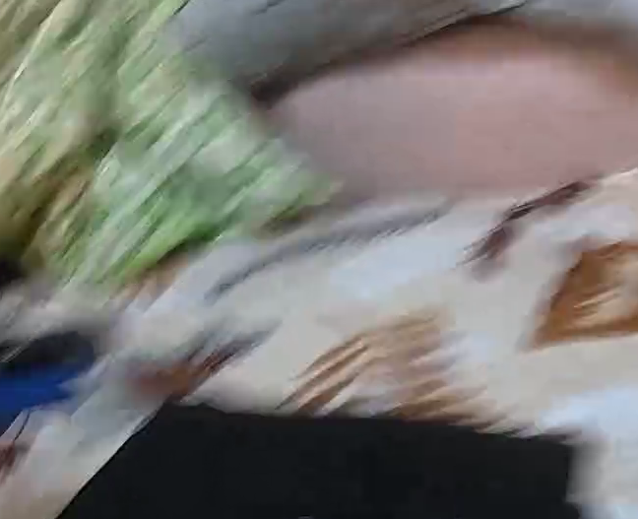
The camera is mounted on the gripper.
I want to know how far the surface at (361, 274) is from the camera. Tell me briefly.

The surface at (361, 274) is at a depth of 45.4 cm.

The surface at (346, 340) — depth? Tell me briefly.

Along the camera's viewing axis, the surface at (346, 340) is 37.6 cm out.

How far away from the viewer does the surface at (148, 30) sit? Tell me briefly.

Relative to the camera, the surface at (148, 30) sits at a depth of 69.1 cm.

